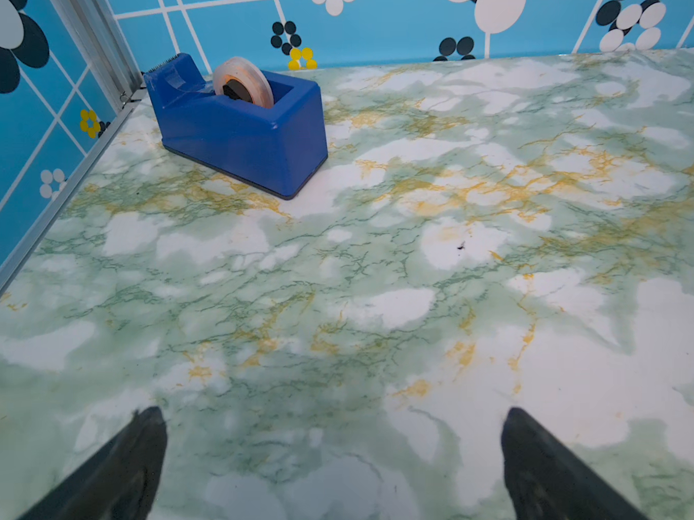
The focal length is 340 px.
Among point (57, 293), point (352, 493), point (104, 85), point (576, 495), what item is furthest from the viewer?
point (104, 85)

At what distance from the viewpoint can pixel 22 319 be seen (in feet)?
0.814

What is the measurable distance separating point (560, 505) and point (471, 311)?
0.497 ft

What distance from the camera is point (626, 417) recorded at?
0.181m

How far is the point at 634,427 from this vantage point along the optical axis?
0.178 metres

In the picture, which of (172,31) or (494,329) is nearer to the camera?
(494,329)

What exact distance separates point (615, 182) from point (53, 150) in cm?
50.8

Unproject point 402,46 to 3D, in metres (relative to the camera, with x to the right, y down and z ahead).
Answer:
(0.069, -0.252, 0.421)

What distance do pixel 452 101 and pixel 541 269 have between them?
205 millimetres

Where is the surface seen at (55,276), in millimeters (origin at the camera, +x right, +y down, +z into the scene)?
(-239, 12, 269)

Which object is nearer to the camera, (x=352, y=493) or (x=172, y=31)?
(x=352, y=493)

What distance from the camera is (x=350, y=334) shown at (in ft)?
0.720

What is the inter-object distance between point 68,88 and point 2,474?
340mm

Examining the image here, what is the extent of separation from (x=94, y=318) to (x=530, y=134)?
382 mm

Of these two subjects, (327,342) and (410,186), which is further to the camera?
(410,186)

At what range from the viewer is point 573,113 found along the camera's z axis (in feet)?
1.087

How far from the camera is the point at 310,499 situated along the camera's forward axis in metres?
0.173

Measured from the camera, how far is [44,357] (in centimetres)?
22.7

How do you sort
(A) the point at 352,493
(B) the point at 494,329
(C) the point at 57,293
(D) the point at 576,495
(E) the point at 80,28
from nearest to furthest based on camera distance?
(D) the point at 576,495
(A) the point at 352,493
(B) the point at 494,329
(C) the point at 57,293
(E) the point at 80,28

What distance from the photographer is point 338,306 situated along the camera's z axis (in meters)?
0.231

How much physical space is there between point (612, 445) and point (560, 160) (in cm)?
20.3

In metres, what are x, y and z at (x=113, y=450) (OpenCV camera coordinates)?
(-0.048, 0.036, 0.071)

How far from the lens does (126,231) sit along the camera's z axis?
287 millimetres
